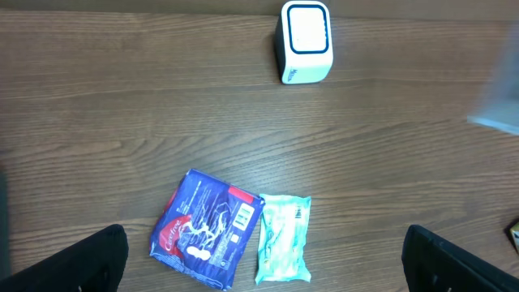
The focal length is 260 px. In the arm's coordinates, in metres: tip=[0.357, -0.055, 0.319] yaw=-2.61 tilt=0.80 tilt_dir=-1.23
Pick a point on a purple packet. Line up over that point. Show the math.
Purple packet: at (206, 223)
Spot straight below the gripper: (220, 237)
Error right in the image ≈ -0.019 m
Error up in the image ≈ 0.017 m
Image right, in the arm's axes = (cos(yaw), sin(yaw)) = (cos(-2.61), sin(-2.61)) = (-0.862, -0.507)
Image up, in the arm's axes = (-sin(yaw), cos(yaw)) = (0.507, -0.862)
Move = error right × image right + error up × image up = -0.019 × (-0.862, -0.507) + 0.017 × (0.507, -0.862) = (0.025, -0.005) m
Goal = tip + move = (0.357, -0.055) + (0.025, -0.005) = (0.382, -0.060) m
Length of the move = √(0.025² + (-0.005)²) = 0.025 m
Lined up already (within 0.02 m)? 0.025 ≥ 0.02, so no
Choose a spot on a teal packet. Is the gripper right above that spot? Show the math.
Teal packet: at (285, 215)
Spot straight below the gripper: (220, 237)
Error right in the image ≈ 0.098 m
Error up in the image ≈ 0.033 m
Image right, in the arm's axes = (cos(yaw), sin(yaw)) = (cos(-2.61), sin(-2.61)) = (-0.862, -0.507)
Image up, in the arm's axes = (-sin(yaw), cos(yaw)) = (0.507, -0.862)
Move = error right × image right + error up × image up = 0.098 × (-0.862, -0.507) + 0.033 × (0.507, -0.862) = (-0.068, -0.078) m
Goal = tip + move = (0.357, -0.055) + (-0.068, -0.078) = (0.289, -0.133) m
Length of the move = √((-0.068)² + (-0.078)²) = 0.103 m
Lined up (within 0.02 m)? 0.103 ≥ 0.02, so no
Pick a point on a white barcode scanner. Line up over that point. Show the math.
White barcode scanner: at (303, 31)
Spot straight below the gripper: (220, 237)
Error right in the image ≈ 0.120 m
Error up in the image ≈ 0.334 m
Image right, in the arm's axes = (cos(yaw), sin(yaw)) = (cos(-2.61), sin(-2.61)) = (-0.862, -0.507)
Image up, in the arm's axes = (-sin(yaw), cos(yaw)) = (0.507, -0.862)
Move = error right × image right + error up × image up = 0.120 × (-0.862, -0.507) + 0.334 × (0.507, -0.862) = (0.066, -0.349) m
Goal = tip + move = (0.357, -0.055) + (0.066, -0.349) = (0.423, -0.404) m
Length of the move = √(0.066² + (-0.349)²) = 0.355 m
Lined up already (within 0.02 m)? 0.355 ≥ 0.02, so no
